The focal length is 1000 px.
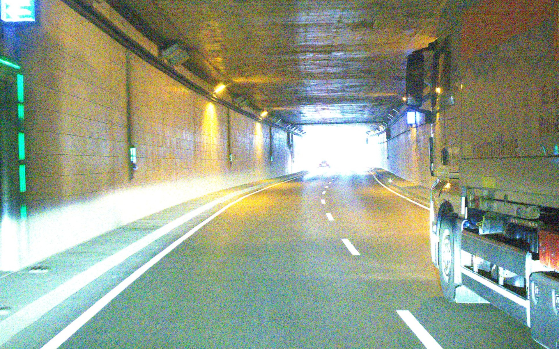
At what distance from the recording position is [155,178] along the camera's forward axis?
23095mm

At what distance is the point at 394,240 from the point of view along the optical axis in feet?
60.6

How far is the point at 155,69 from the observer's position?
23785 mm

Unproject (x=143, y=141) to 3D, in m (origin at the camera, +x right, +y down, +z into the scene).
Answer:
(-2.88, -0.62, 21.37)

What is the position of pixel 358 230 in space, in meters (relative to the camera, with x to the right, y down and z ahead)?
(1.70, 1.24, 20.91)

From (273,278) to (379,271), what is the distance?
1.61 m

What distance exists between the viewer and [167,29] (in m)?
23.4

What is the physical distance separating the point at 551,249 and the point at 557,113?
3.53 ft

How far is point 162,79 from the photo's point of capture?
25049 millimetres

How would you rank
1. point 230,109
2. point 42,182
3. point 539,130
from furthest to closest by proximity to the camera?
point 230,109 → point 42,182 → point 539,130

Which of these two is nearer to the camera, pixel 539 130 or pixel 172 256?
pixel 539 130

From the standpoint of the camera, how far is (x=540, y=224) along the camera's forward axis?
7.66 meters

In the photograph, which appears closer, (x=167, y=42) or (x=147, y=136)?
(x=147, y=136)

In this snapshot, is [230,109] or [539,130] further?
[230,109]

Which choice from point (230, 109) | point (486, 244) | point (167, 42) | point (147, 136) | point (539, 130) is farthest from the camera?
point (230, 109)

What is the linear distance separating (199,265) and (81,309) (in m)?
4.03

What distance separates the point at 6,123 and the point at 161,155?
13454 mm

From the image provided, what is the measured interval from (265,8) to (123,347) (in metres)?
13.5

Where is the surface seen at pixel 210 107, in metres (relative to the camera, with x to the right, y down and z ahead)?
(-2.43, -2.31, 36.25)

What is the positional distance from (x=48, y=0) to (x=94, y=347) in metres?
5.25

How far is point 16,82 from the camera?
11467mm

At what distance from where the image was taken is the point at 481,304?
9.84 meters

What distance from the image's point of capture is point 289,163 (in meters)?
79.5
